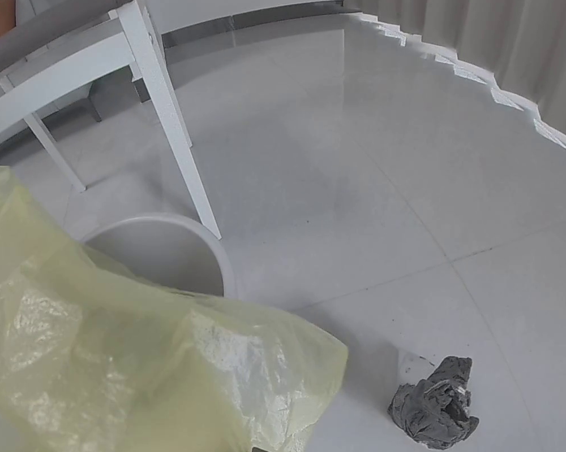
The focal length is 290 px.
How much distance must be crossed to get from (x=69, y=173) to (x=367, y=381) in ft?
2.89

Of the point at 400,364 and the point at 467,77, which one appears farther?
the point at 467,77

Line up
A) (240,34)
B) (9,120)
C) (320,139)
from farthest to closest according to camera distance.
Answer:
(240,34), (320,139), (9,120)

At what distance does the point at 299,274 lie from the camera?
51.6cm

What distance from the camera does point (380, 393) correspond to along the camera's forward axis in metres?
0.37

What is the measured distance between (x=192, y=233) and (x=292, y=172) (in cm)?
45.8

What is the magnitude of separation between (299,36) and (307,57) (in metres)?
0.35

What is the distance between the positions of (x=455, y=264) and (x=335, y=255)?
227 millimetres

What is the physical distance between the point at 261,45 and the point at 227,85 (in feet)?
1.60

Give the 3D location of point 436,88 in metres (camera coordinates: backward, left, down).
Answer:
(-1.005, -0.549, -0.510)

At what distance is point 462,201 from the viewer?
621 mm

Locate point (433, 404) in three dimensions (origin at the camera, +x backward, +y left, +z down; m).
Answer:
(-0.231, -0.149, 0.157)

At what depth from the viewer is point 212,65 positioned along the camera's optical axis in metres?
1.27

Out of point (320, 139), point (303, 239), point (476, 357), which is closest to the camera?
point (476, 357)

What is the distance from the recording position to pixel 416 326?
440mm

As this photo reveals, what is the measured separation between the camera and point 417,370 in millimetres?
353

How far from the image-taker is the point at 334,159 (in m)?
0.73

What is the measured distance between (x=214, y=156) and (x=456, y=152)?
2.069 ft

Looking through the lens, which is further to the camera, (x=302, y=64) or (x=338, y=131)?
(x=302, y=64)

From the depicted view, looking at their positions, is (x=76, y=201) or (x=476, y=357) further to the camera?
(x=76, y=201)

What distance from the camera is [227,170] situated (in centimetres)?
73.1

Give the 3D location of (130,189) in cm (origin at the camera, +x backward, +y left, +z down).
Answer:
(-72.9, 39.7, -11.2)

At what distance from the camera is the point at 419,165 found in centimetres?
70.4
